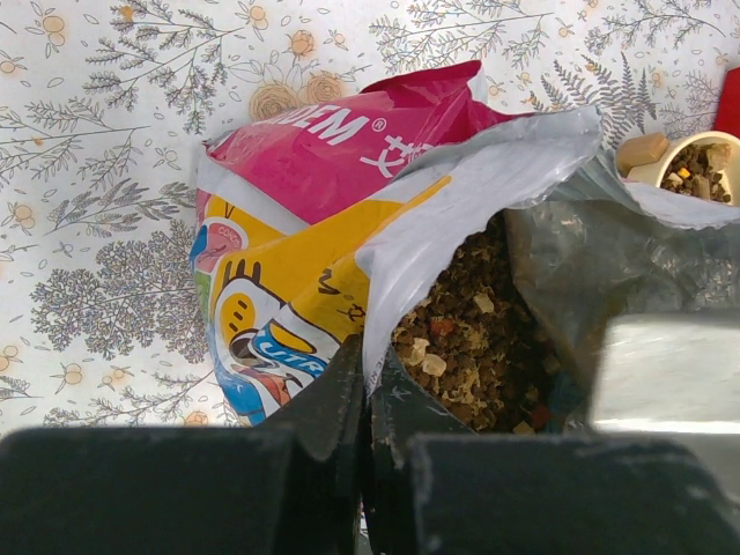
How far does the surface at (126, 227) lie from the point of view of this shot?
[A] 73.2 centimeters
[B] 36.1 centimeters
[C] 51.4 centimeters
[D] 104.2 centimeters
=> [B] 36.1 centimeters
Need depth of the surface at (350, 333) from the camera.
[A] 31.4 centimeters
[B] 15.4 centimeters
[C] 64.0 centimeters
=> [B] 15.4 centimeters
Which lies at the greater depth: the surface at (631, 21) or the surface at (16, 172)?
[A] the surface at (631, 21)
[B] the surface at (16, 172)
=> [A] the surface at (631, 21)
